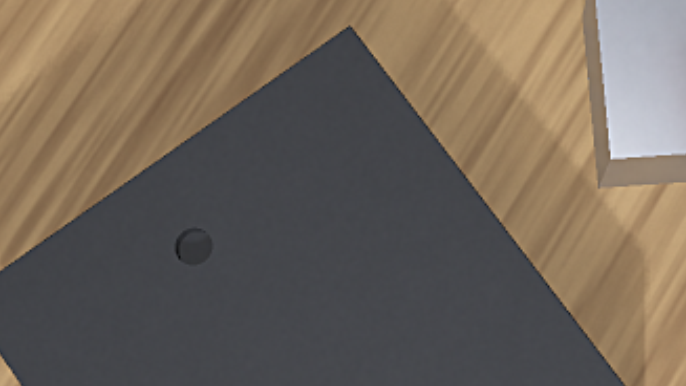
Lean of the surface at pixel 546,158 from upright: 90°
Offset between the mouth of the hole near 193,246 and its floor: 0.6 centimetres
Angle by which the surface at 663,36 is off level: 0°
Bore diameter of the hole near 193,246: 1.1 centimetres
